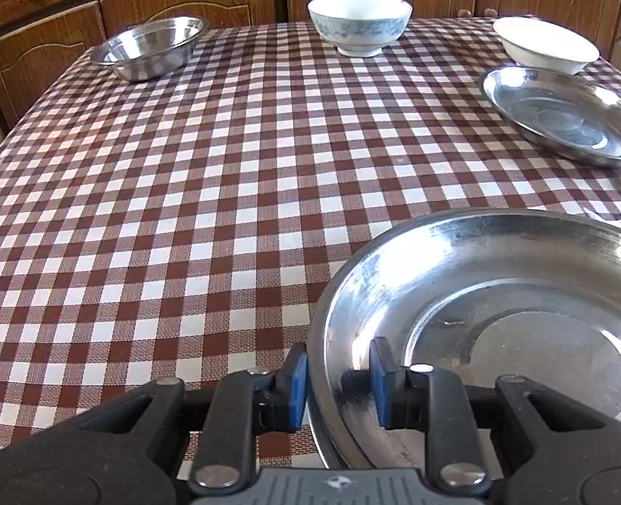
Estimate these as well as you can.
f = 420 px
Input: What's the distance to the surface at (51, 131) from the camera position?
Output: The depth is 41.4 centimetres.
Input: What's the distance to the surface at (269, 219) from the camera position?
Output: The depth is 28.9 centimetres.
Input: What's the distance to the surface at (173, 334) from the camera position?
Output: The depth is 22.9 centimetres.
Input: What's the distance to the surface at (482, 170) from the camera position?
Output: The depth is 30.8 centimetres.
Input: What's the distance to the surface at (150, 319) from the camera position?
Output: The depth is 23.7 centimetres.
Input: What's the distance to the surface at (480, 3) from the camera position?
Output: The depth is 67.3 centimetres.
